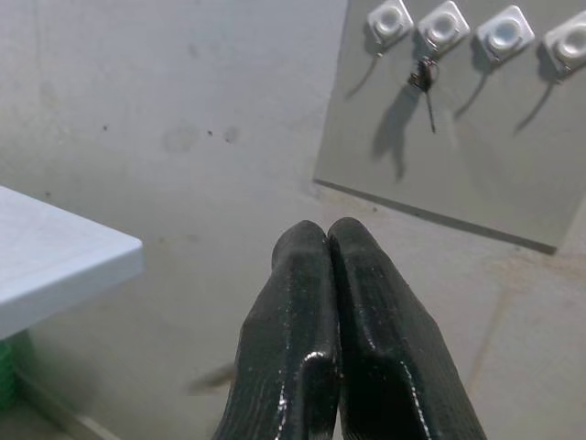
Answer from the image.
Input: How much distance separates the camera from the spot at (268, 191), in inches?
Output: 20.5 in
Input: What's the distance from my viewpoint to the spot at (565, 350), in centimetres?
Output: 40.1 cm
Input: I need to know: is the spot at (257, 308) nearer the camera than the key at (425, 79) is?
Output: Yes
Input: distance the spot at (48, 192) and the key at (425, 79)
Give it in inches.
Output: 29.7 in
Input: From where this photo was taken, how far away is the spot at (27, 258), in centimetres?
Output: 42.4 cm
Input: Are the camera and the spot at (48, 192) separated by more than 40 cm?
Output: Yes
